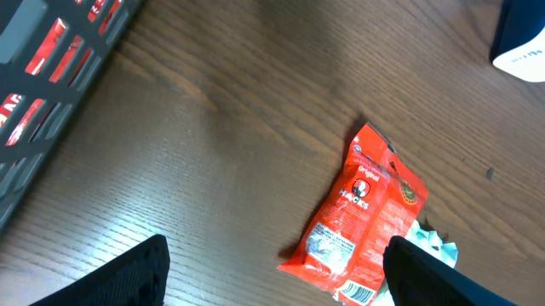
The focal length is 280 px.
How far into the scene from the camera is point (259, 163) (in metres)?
0.267

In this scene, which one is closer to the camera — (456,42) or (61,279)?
(61,279)

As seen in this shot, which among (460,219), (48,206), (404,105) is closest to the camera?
(48,206)

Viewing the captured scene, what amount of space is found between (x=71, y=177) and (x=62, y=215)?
32mm

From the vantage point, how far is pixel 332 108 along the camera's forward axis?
28.5cm

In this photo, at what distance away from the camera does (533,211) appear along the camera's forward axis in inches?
14.62

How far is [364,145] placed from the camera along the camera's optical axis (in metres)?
0.276

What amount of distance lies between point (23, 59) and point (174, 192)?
0.525 ft

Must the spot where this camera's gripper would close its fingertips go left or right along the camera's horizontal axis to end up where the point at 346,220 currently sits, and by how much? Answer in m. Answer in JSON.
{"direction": "right", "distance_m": 0.067}

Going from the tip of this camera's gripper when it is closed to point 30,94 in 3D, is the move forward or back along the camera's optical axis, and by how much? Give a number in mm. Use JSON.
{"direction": "forward", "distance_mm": 26}

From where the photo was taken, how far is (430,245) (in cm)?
29.8

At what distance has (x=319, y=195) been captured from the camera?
0.935 feet

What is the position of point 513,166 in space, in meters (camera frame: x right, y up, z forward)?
(0.314, -0.017, 0.359)

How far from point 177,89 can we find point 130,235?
0.438ft

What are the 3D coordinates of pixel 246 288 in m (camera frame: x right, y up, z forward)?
(-0.027, -0.132, 0.268)

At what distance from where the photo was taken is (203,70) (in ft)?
0.819

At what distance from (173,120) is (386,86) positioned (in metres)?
0.224

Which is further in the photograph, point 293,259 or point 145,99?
point 293,259

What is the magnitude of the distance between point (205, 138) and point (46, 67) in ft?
0.454

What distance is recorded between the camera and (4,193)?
0.516 ft

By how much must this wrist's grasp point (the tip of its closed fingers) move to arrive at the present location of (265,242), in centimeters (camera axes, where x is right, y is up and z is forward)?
(-0.8, -5.4, 17.6)

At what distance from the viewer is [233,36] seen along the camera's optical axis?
255 mm

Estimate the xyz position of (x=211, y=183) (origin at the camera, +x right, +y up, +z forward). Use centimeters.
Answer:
(-5.8, -2.7, 25.5)

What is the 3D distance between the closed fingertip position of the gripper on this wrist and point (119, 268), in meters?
0.047

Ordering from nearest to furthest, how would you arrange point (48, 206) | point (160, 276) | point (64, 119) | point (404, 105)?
1. point (160, 276)
2. point (64, 119)
3. point (48, 206)
4. point (404, 105)

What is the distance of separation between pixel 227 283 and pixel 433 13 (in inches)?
14.56

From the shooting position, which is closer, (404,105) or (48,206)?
(48,206)
